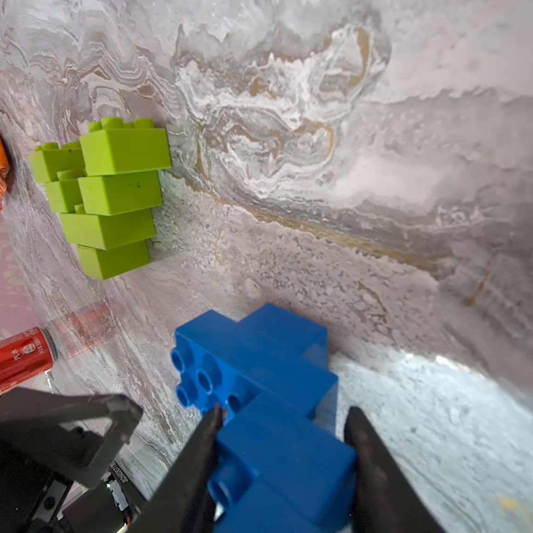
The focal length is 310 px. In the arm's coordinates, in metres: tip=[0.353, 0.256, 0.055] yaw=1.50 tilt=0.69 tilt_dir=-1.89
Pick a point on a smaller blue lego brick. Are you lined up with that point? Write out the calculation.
Smaller blue lego brick: at (274, 450)
Spot straight below the gripper: (350, 353)
Offset right in the picture ≈ 0.009 m, ignoring height (the point only appears left of the landing spot because of the viewpoint)
Offset up in the picture ≈ 0.010 m, ignoring height (the point only appears below the landing spot because of the viewpoint)
Picture right, in the arm's axes = (cos(yaw), sin(yaw)) = (cos(1.50), sin(1.50)) = (0.071, 0.997)
Picture up, in the arm's axes = (-sin(yaw), cos(yaw)) = (-0.997, 0.071)
Move = offset right * picture right + offset up * picture up = 0.009 * (0.071, 0.997) + 0.010 * (-0.997, 0.071) = (-0.009, 0.010) m
New position = tip + move = (0.353, 0.256) + (-0.009, 0.010) = (0.344, 0.266) m
Length of the move = sqrt((-0.009)^2 + 0.010^2) = 0.013 m
Lined up (within 0.02 m)? 0.013 < 0.02, so yes
